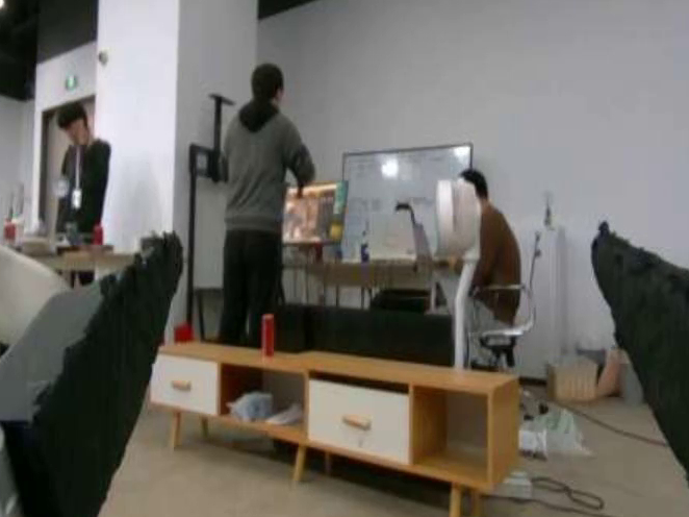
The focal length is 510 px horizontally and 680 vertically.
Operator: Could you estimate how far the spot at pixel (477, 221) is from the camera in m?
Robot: 2.32 m
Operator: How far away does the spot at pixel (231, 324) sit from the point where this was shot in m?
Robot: 2.98 m
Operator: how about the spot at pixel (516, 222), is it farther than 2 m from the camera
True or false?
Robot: true
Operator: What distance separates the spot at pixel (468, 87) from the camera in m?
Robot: 4.71 m
